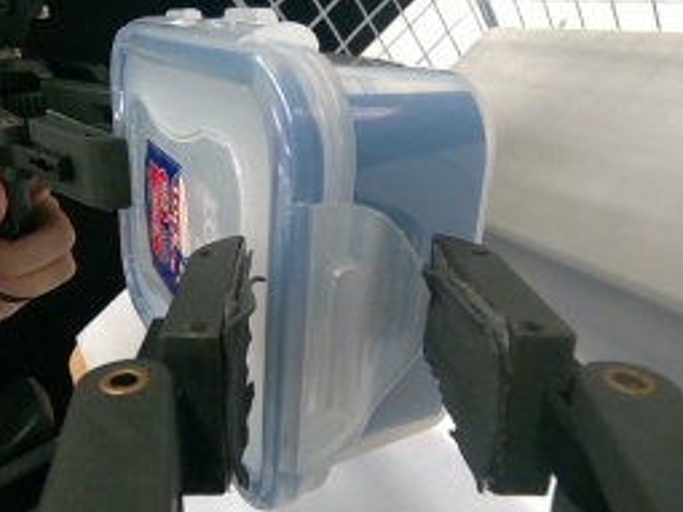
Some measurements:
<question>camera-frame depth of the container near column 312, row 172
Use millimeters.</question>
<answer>Around 87 millimeters</answer>
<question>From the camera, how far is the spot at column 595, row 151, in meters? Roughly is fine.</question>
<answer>Around 0.32 meters</answer>
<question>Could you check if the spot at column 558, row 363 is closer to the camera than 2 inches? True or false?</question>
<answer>False</answer>
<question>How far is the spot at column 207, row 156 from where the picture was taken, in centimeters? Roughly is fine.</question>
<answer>Around 13 centimeters</answer>
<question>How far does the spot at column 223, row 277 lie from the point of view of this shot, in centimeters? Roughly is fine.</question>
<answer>Around 8 centimeters</answer>
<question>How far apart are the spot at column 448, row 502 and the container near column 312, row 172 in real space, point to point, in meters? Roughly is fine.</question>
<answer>Around 0.22 meters</answer>
